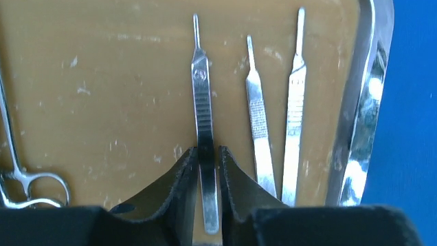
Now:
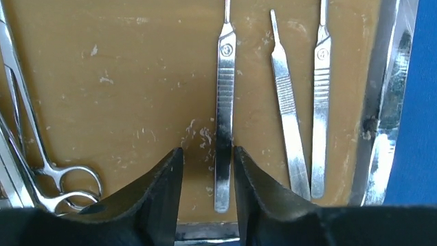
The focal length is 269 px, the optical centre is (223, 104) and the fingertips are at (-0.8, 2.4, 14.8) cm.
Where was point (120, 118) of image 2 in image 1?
[94, 129]
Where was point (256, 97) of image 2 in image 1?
[229, 119]
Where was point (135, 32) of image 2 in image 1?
[114, 48]
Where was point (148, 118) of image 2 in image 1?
[122, 132]
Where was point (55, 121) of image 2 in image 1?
[30, 127]
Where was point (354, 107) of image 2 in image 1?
[327, 136]
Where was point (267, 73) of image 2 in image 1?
[242, 96]
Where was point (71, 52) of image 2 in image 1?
[51, 61]
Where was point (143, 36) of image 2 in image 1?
[122, 52]
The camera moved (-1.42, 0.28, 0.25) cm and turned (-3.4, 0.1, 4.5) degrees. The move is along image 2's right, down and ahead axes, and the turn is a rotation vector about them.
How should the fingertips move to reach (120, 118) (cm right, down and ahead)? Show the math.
In image 1: (94, 129)
Lens distortion: small
With the camera's turn undone = (94, 129) rotated by (3.4, -0.1, -4.5) degrees = (96, 123)
Parallax in x = 96 − 120 = -24 px
Pixels from centre = 96 − 223 = -127 px
Depth = (focal length × move right − pixels from centre × move ahead) / parallax = (269 × (-1.42) − (-127) × 0.25) / (-24) = (-381.98 − (-31.75)) / (-24) = -350.23 / (-24) = 14.6 cm
Right of the camera = (x − centre x) × depth / focal length = (120 − 223) × 14.6 / 269 = -5.6 cm
Down from the camera = (y − centre y) × depth / focal length = (118 − 104) × 14.6 / 269 = 0.8 cm
From the fingertips = (right, down, depth) − fingertips = (-5.6, 0.8, 14.6) − (-0.8, 2.4, 14.8) = (-4.8, -1.6, -0.2) cm
Would the fingertips close on that exact spot? maybe
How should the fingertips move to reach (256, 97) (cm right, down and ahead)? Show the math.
In image 1: (229, 119)
Lens distortion: small
With the camera's turn undone = (229, 119) rotated by (3.4, -0.1, -4.5) degrees = (229, 103)
Parallax in x = 229 − 256 = -27 px
Pixels from centre = 229 − 223 = 6 px
Depth = (focal length × move right − pixels from centre × move ahead) / parallax = (269 × (-1.42) − 6 × 0.25) / (-27) = (-381.98 − 1.5) / (-27) = -383.48 / (-27) = 14.2 cm
Right of the camera = (x − centre x) × depth / focal length = (256 − 223) × 14.2 / 269 = 1.7 cm
Down from the camera = (y − centre y) × depth / focal length = (97 − 104) × 14.2 / 269 = -0.4 cm
From the fingertips = (right, down, depth) − fingertips = (1.7, -0.4, 14.2) − (-0.8, 2.4, 14.8) = (2.5, -2.8, -0.6) cm
Would the fingertips close on that exact spot? no
